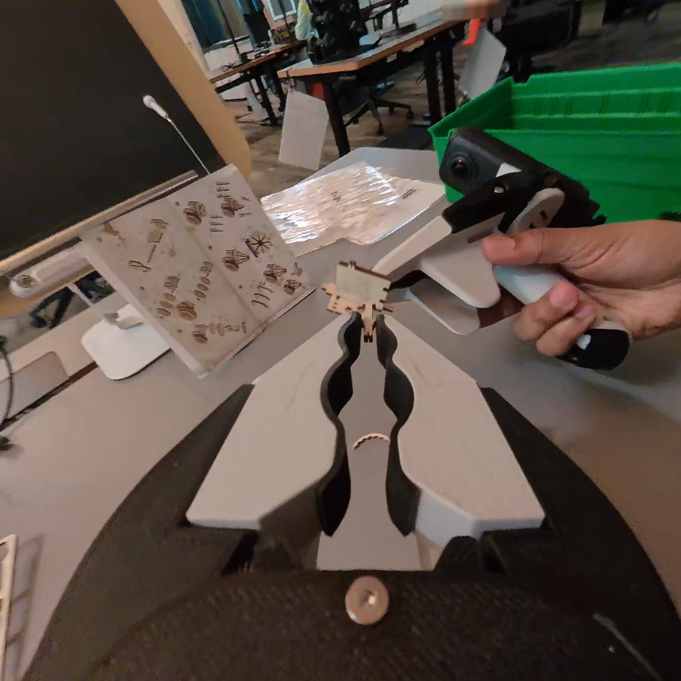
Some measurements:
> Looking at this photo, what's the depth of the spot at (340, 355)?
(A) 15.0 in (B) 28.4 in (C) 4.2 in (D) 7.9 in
C
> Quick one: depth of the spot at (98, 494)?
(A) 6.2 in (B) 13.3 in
B
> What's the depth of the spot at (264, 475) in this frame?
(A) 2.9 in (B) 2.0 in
A
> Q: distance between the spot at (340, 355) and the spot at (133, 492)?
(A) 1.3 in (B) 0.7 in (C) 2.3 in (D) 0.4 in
C
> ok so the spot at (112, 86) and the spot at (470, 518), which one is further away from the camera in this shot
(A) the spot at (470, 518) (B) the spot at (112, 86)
B
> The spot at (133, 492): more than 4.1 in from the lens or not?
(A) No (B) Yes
A
